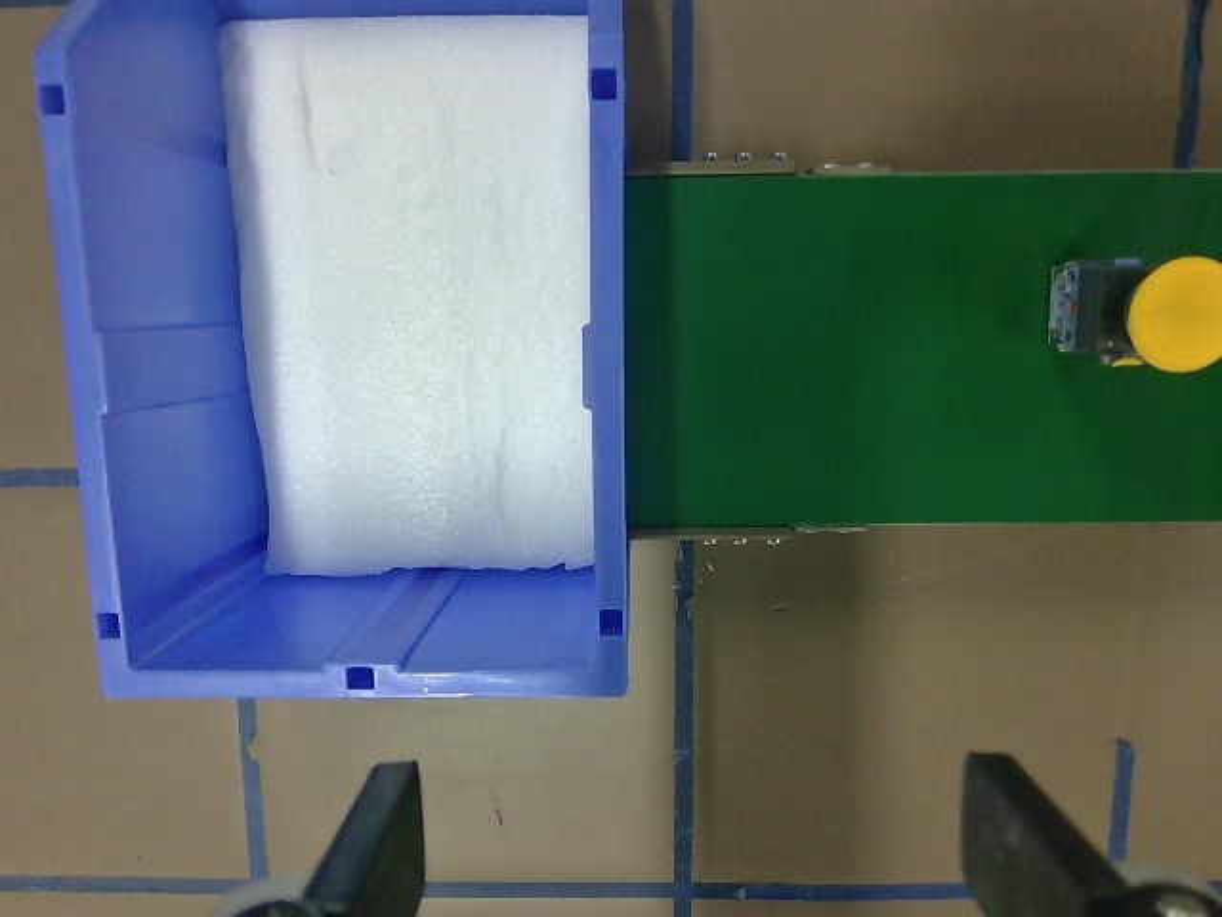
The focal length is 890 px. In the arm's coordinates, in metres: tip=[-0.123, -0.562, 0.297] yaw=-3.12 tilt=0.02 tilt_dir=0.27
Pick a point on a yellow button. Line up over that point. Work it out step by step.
Yellow button: at (1177, 300)
Going straight down, the gripper lands at: (656, 531)
Gap right in the image ~ 0.178 m
Gap up in the image ~ 0.091 m
Image right, in the arm's axes = (cos(yaw), sin(yaw)) = (cos(-3.12), sin(-3.12)) = (-1.000, -0.022)
Image up, in the arm's axes = (-sin(yaw), cos(yaw)) = (0.022, -1.000)
Move = gap right * image right + gap up * image up = 0.178 * (-1.000, -0.022) + 0.091 * (0.022, -1.000) = (-0.176, -0.095) m
Target = tip + move = (-0.123, -0.562) + (-0.176, -0.095) = (-0.299, -0.657) m
Length of the move = sqrt((-0.176)**2 + (-0.095)**2) = 0.200 m
Lined up to begin with (within 0.02 m)? 0.200 >= 0.02, so no
